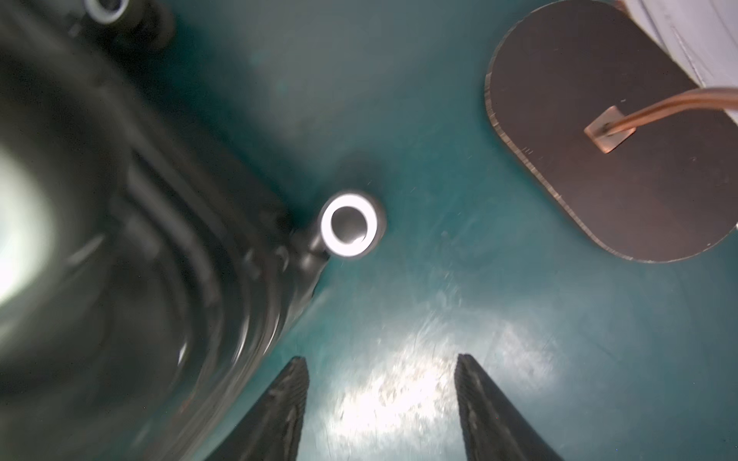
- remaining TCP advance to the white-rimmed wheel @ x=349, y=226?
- 0.139 m more.
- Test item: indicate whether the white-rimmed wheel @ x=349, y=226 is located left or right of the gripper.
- That's left.
